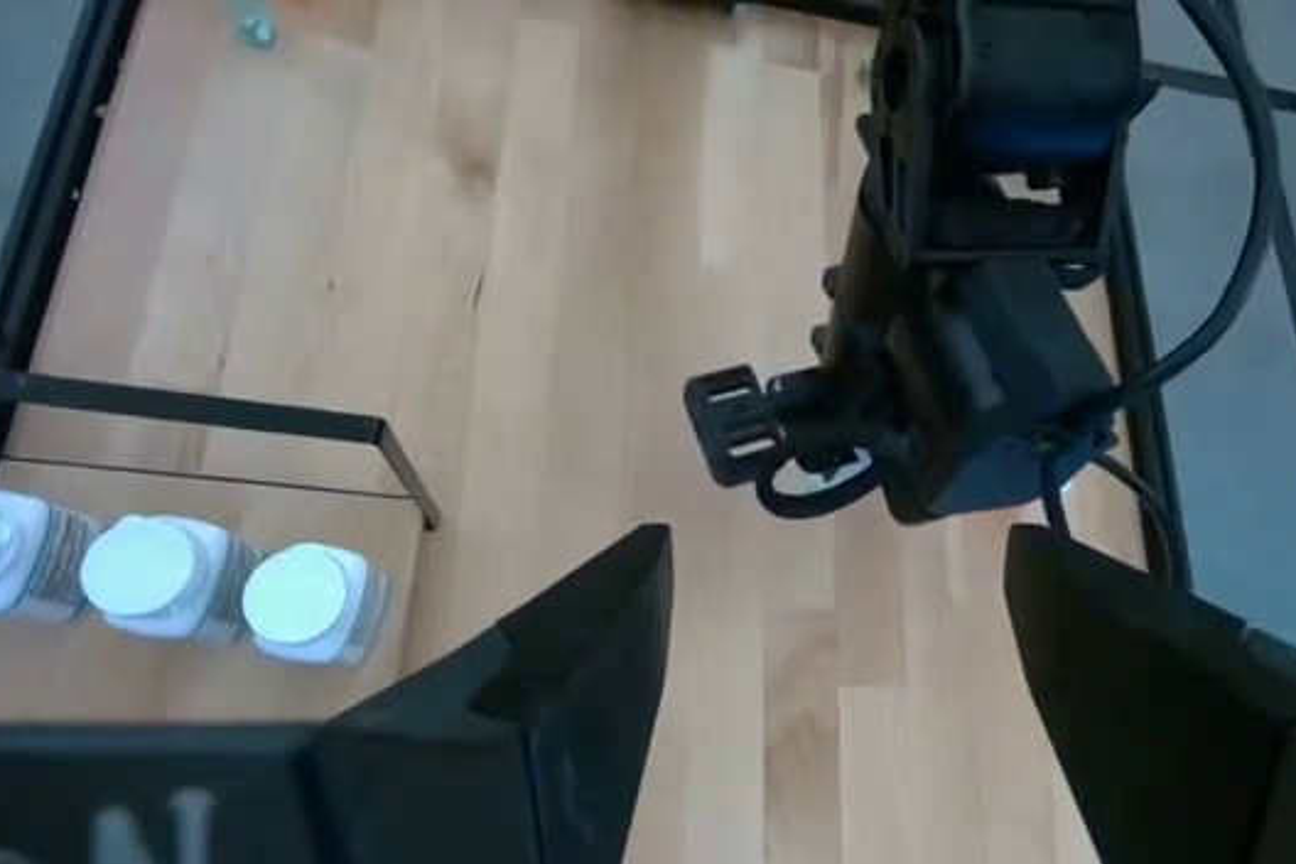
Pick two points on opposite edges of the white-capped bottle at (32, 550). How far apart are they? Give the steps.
Real span: about 5.0 cm
Edge pixels: (28, 613), (36, 498)
Span in pixels = sqrt((36 - 28)^2 + (613 - 498)^2) = 115 px
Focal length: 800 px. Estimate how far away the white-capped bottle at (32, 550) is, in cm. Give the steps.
Depth = focal length * real span / span in pixels = 800 * 5.0 / 115 = 34.8 cm
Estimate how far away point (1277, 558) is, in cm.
169.3
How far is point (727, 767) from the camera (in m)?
0.468
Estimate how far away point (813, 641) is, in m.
0.503
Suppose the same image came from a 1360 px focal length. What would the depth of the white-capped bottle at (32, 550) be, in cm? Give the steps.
Depth = focal length * real span / span in pixels = 1360 * 5.0 / 115 = 59.1 cm
